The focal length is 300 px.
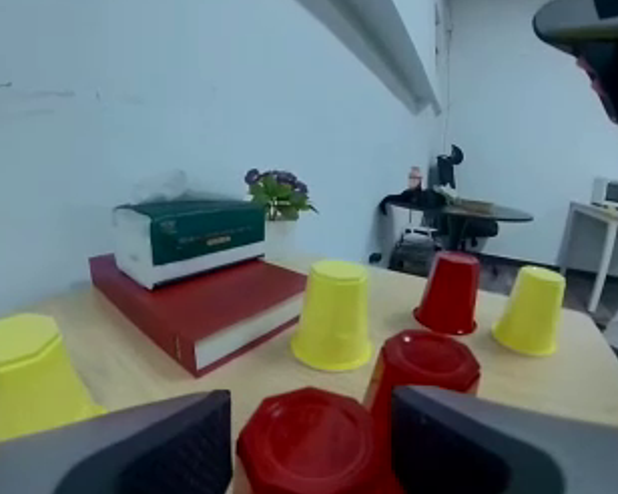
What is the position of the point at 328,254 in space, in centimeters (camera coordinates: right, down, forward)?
(6.9, 2.6, 108.6)

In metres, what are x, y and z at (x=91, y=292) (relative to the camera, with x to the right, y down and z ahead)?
(-0.268, 0.057, 0.324)

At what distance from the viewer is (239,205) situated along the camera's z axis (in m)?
0.350

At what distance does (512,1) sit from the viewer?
214.0cm

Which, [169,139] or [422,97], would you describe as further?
[422,97]

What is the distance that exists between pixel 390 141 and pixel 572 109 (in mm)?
2257

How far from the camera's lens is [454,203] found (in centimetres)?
140.6

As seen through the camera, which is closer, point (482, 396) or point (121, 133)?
point (482, 396)

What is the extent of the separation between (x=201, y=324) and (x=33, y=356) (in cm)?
13.2

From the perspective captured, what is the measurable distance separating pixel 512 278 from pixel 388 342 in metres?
3.141

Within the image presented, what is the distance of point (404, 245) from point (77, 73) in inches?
85.39

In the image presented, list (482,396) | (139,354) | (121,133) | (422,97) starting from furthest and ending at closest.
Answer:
(422,97) > (121,133) > (139,354) > (482,396)

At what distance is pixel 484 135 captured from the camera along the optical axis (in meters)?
2.670

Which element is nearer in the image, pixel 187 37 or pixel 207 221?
pixel 207 221

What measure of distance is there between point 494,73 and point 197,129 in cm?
319.2

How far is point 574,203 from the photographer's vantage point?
2428 mm

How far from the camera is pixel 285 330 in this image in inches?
11.47

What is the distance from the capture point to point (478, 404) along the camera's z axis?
70 mm

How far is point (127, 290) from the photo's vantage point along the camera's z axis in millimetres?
271

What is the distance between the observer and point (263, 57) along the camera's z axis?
1.957 ft

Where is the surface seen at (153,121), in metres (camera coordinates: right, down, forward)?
(-0.235, -0.190, 0.406)

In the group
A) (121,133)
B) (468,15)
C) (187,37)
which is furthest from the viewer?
(468,15)

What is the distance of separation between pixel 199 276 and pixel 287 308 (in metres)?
0.104
